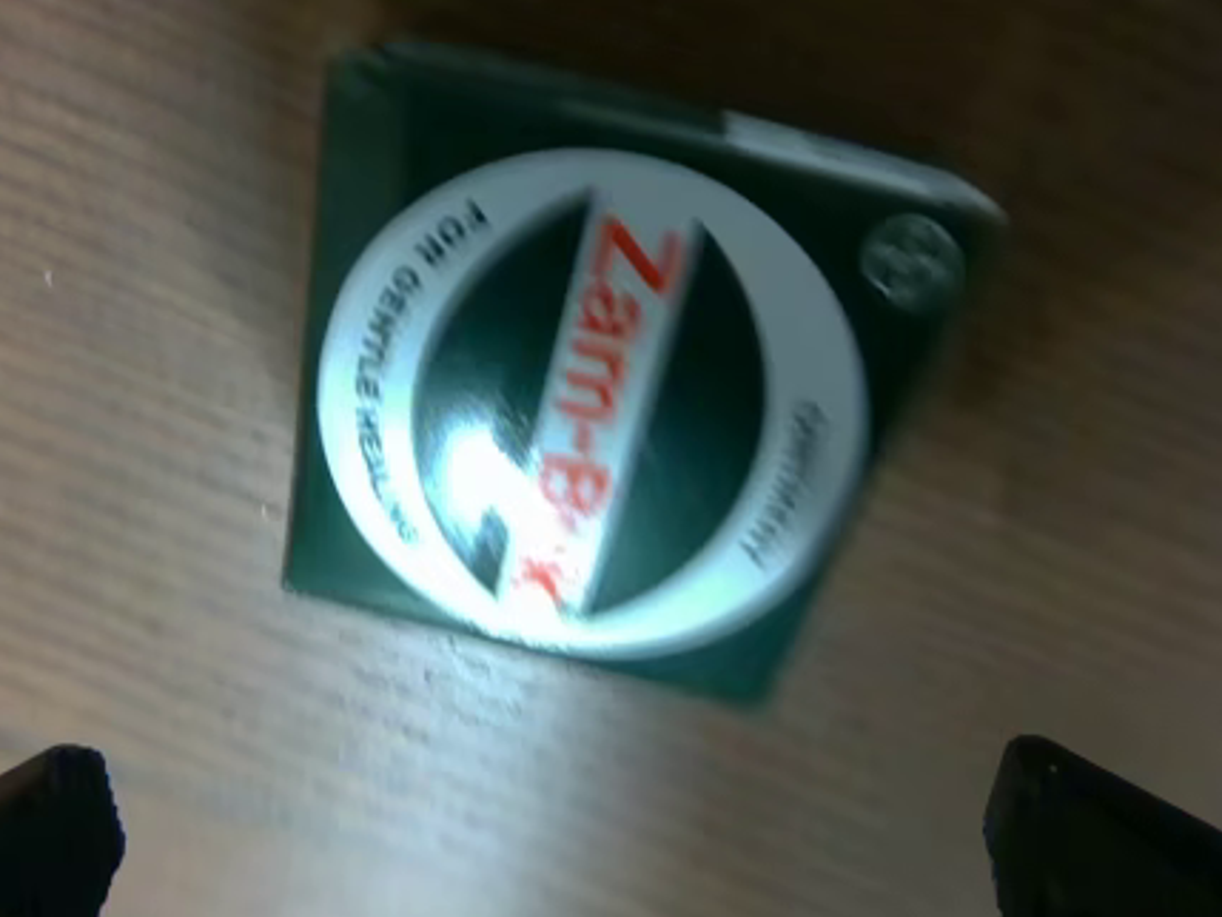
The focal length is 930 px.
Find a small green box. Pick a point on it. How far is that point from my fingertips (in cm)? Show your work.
Where the fingertips would meet: pixel (521, 794), depth ≈ 9.5 cm
Small green box: pixel (639, 280), depth ≈ 8.7 cm
Ahead = object depth − fingertip depth = 8.7 − 9.5 = -0.8 cm
Right of the fingertips ≈ 1.1 cm
Down from the fingertips ≈ -5.1 cm
Total distance = √(ahead² + right² + down²) = √((-0.8)² + 1.1² + (-5.1)²) = 5.3 cm
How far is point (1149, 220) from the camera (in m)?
0.103
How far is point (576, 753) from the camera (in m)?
0.150
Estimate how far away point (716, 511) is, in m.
0.097
